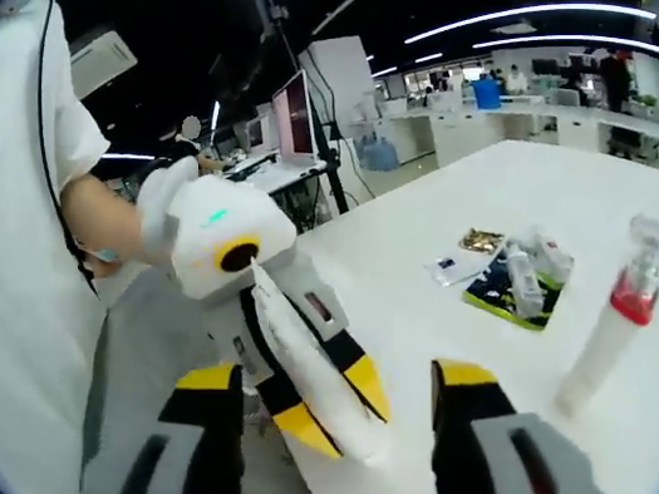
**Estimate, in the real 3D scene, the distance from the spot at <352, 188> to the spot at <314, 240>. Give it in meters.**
Roughly 1.77m.

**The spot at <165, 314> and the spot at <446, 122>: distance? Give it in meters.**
Straight line: 3.05m.

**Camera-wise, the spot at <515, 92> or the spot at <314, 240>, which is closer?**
The spot at <314, 240>.

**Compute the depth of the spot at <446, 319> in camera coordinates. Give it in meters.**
0.27m, roughly.

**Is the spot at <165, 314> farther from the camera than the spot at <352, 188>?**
No.

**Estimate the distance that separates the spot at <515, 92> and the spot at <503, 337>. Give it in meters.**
approx 5.65m

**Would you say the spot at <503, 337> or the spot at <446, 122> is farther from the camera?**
Probably the spot at <446, 122>.

